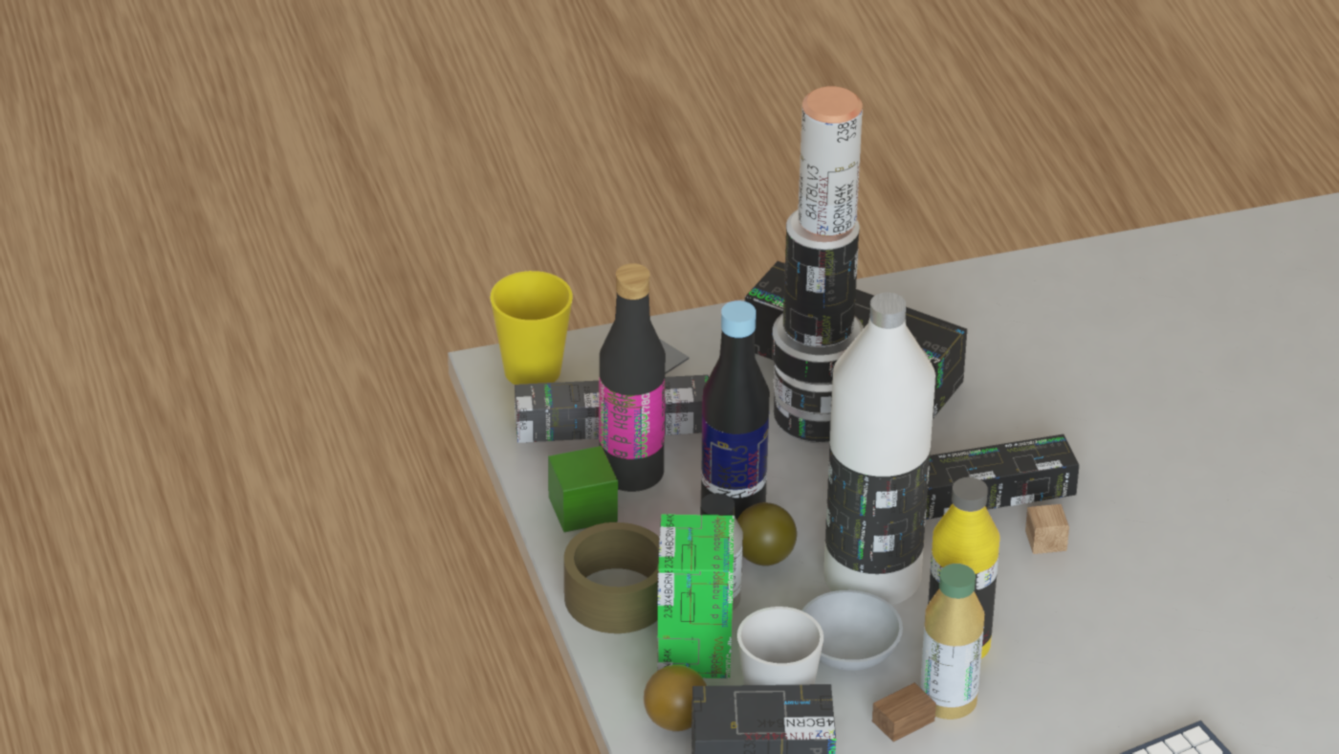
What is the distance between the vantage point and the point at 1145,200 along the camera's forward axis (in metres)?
5.552

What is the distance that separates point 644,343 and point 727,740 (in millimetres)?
425

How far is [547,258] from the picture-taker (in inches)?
214.02

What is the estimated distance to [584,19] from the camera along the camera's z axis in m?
5.881

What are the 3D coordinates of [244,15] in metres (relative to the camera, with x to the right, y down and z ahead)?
(-0.631, -0.536, 5.879)

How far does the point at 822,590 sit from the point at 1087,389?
1.263ft

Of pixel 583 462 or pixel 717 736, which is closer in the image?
pixel 717 736

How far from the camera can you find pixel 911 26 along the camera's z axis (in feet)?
19.277

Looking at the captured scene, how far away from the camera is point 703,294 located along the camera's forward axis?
5380 millimetres

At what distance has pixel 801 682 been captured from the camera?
335.2 cm

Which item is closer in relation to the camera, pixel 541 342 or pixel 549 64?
pixel 541 342

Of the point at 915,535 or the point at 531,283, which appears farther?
the point at 531,283

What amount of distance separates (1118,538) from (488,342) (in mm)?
1827

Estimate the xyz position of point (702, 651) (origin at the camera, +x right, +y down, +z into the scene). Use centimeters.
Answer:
(2.9, 23.7, 343.1)

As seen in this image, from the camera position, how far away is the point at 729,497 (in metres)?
3.469

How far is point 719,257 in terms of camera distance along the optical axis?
544.2cm

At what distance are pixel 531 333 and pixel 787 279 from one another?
25.7cm

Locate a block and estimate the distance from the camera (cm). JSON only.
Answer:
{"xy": [1046, 528], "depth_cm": 356.2}
